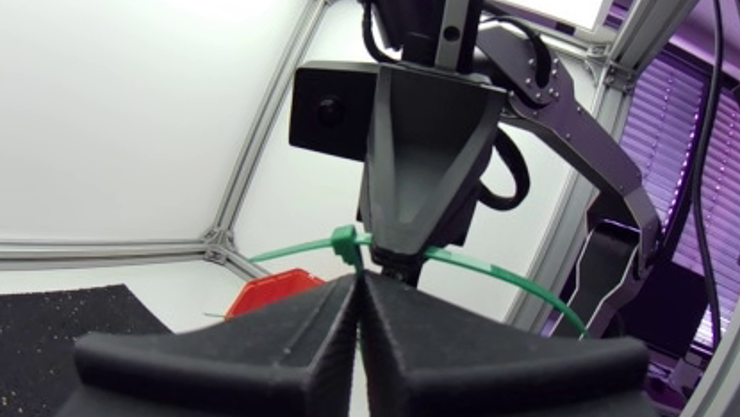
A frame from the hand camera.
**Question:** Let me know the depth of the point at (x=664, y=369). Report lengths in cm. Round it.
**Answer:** 145 cm

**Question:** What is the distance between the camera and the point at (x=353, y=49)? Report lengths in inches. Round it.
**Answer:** 36 in

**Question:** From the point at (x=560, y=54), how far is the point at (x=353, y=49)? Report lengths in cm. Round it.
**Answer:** 48 cm

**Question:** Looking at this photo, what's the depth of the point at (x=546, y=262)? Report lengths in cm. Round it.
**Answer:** 73 cm

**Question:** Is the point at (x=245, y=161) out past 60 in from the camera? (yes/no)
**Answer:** no

